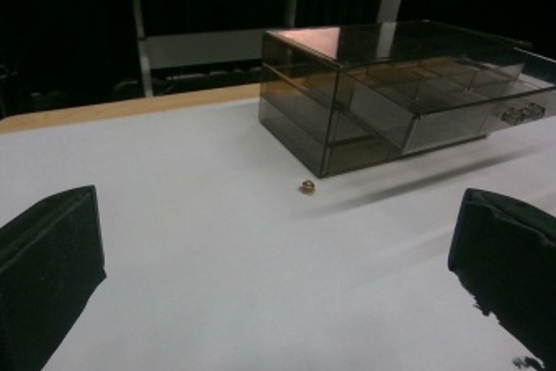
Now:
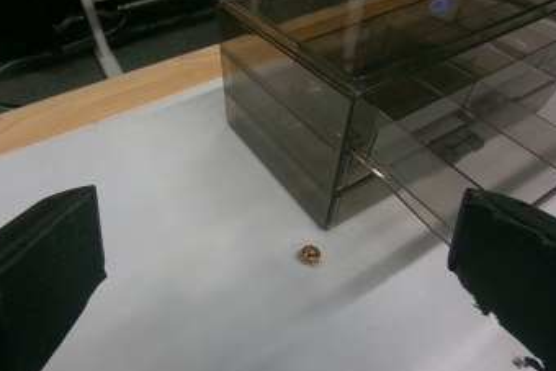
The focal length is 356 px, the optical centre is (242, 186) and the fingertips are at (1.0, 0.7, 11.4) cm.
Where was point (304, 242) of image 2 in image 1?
[304, 180]
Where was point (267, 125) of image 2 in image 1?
[286, 110]
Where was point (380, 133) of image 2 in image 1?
[357, 93]
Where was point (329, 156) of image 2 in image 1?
[324, 115]
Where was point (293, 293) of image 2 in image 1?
[292, 206]
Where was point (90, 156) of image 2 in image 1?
[158, 128]
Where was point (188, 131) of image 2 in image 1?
[230, 123]
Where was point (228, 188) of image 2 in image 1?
[253, 153]
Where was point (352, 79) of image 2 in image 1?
[340, 62]
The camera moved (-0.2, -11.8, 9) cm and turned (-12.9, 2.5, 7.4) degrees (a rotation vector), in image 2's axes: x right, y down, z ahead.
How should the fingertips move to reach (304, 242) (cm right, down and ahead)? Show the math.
In image 1: (304, 180)
Lens distortion: small
With the camera's turn undone = (304, 180) rotated by (12.9, -2.5, -7.4) degrees = (283, 91)
Parallax in y = 91 − 242 = -151 px
Pixels from centre = 91 − 186 = -95 px
Depth = (focal length × move down − pixels from centre × move ahead) ÷ parallax = (356 × (-11.8) − (-95) × 9) ÷ (-151) = (-4200.8 − (-855)) ÷ (-151) = -3345.8 ÷ (-151) = 22.2 cm
Right of the camera = (x − centre x) × depth ÷ focal length = (304 − 242) × 22.2 ÷ 356 = 3.9 cm
Down from the camera = (y − centre y) × depth ÷ focal length = (242 − 186) × 22.2 ÷ 356 = 3.5 cm
Offset = (right, down, depth) − fingertips = (3.9, 3.5, 22.2) − (1.0, 0.7, 11.4) = (2.9, 2.8, 10.8) cm
Between the fingers? no
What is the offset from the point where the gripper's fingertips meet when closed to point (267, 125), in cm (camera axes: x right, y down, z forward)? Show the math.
In image 1: (286, 110)
Lens distortion: small
With the camera's turn undone = (286, 110) rotated by (12.9, -2.5, -7.4) degrees = (257, 16)
Parallax in y = 16 − 125 = -109 px
Pixels from centre = 16 − 186 = -170 px
Depth = (focal length × move down − pixels from centre × move ahead) ÷ parallax = (356 × (-11.8) − (-170) × 9) ÷ (-109) = (-4200.8 − (-1530)) ÷ (-109) = -2670.8 ÷ (-109) = 24.5 cm
Right of the camera = (x − centre x) × depth ÷ focal length = (267 − 242) × 24.5 ÷ 356 = 1.7 cm
Down from the camera = (y − centre y) × depth ÷ focal length = (125 − 186) × 24.5 ÷ 356 = -4.2 cm
Offset = (right, down, depth) − fingertips = (1.7, -4.2, 24.5) − (1.0, 0.7, 11.4) = (0.7, -4.9, 13.1) cm
Between the fingers? no
